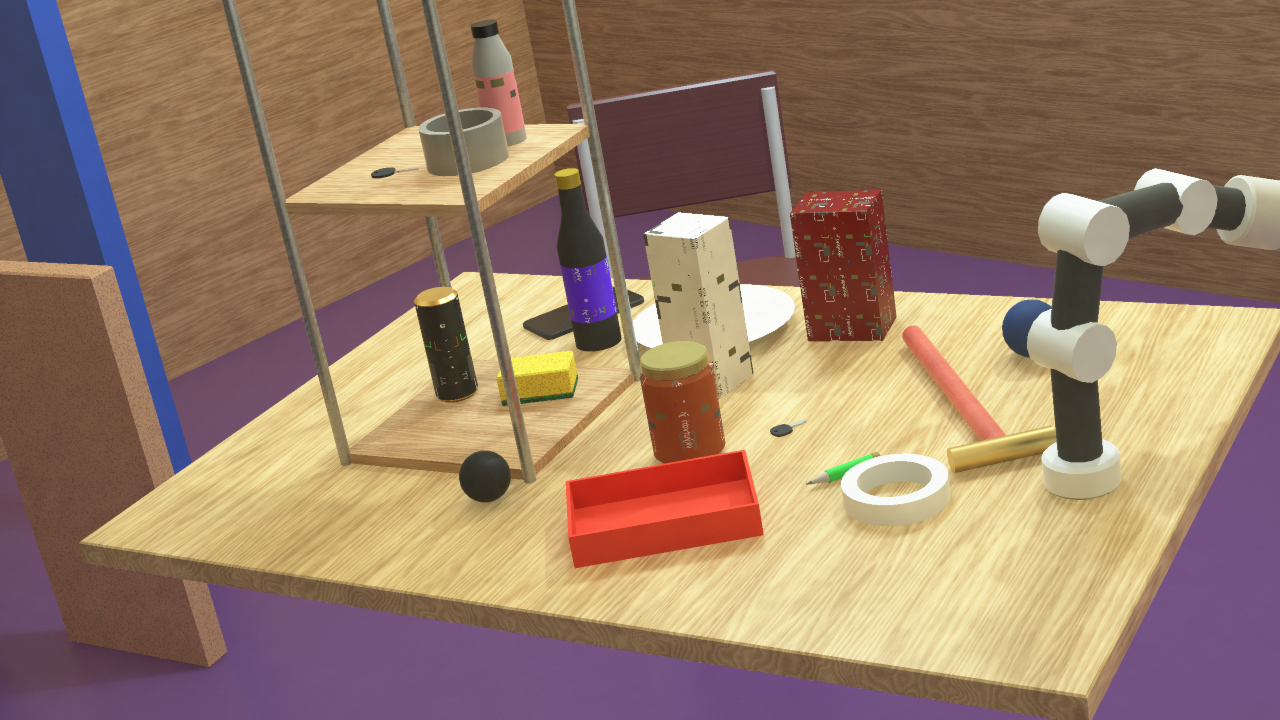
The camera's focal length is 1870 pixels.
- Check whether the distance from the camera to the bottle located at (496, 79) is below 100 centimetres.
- nope
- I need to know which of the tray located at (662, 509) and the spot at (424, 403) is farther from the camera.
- the spot at (424, 403)
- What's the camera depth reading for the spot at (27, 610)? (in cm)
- 399 centimetres
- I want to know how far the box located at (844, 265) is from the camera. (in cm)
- 224 centimetres
